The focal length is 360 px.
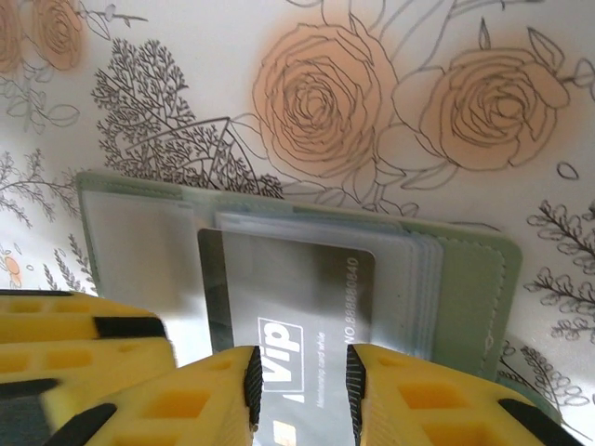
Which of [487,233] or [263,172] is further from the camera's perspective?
[263,172]

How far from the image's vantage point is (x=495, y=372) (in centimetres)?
9.5

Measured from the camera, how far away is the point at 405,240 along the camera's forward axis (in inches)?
3.59

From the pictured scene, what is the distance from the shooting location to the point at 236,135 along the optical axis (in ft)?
0.360

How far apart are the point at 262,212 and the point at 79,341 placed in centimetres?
6.1

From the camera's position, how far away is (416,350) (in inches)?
3.78

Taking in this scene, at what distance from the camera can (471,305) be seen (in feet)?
0.294

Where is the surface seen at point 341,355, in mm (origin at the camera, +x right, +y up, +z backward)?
(12, -39, -106)

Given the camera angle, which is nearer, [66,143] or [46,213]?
[66,143]

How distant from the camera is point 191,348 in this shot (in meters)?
0.145

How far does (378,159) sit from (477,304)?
4.4 centimetres

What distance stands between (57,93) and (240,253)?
4.00 inches

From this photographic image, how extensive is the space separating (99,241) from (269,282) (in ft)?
0.291

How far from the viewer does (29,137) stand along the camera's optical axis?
0.159m

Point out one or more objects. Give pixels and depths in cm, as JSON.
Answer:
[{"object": "card holder", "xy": [469, 279], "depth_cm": 8.8}, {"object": "dark card", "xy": [297, 279], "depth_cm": 10.5}]

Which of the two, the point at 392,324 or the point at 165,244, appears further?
the point at 165,244

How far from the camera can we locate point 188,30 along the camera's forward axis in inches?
4.16

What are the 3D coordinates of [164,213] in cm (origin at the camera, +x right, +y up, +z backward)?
(-4.9, 0.3, -13.0)
